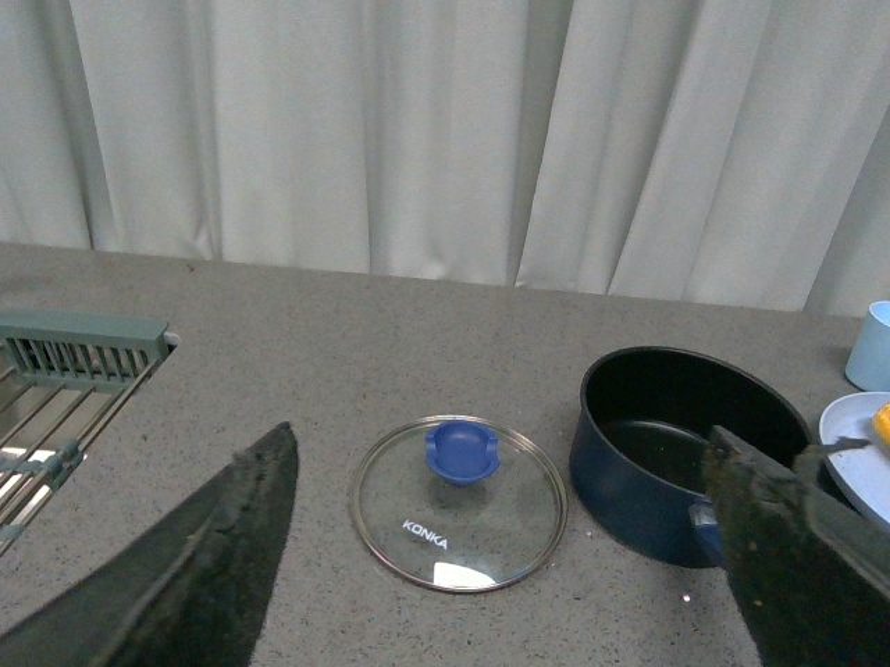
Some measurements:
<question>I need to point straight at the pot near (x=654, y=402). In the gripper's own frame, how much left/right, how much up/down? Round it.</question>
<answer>right by 7 inches; down by 9 inches</answer>
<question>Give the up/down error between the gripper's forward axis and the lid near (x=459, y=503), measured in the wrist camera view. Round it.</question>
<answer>down by 10 inches</answer>
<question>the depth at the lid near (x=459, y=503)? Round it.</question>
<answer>17 inches</answer>
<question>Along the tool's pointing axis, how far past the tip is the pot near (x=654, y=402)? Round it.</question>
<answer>13 inches</answer>
